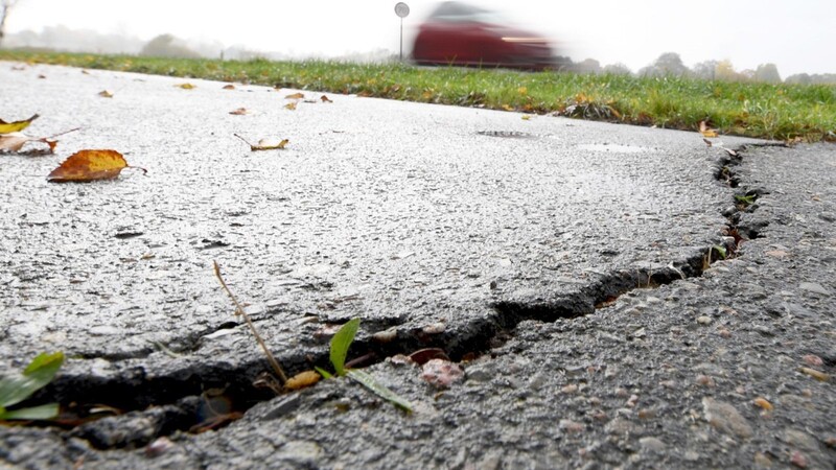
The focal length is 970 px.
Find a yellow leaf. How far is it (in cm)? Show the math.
Pixel: (89, 167)
Edge pixels: (47, 177), (143, 169)
Size in the image = sqrt((143 - 47)^2 + (177 - 169)^2) = 96 px
True size ≈ 7.7 cm
Distance = focal length * true size / size in the image = 970 * 7.7 / 96 = 77.8 cm
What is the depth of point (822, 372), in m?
0.44
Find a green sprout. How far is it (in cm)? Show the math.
Pixel: (355, 373)
Edge pixels: (332, 337), (408, 412)
Size in the image = sqrt((408 - 332)^2 + (412 - 337)^2) = 107 px
True size ≈ 4.7 cm
Distance = focal length * true size / size in the image = 970 * 4.7 / 107 = 42.6 cm
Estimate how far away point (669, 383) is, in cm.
42.5
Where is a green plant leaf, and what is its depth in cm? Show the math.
Pixel: (378, 389)
Edge pixels: (349, 370), (411, 409)
Size in the image = sqrt((411 - 349)^2 + (409 - 370)^2) = 73 px
True size ≈ 3.2 cm
Distance = focal length * true size / size in the image = 970 * 3.2 / 73 = 42.5 cm
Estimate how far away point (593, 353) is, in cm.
45.2
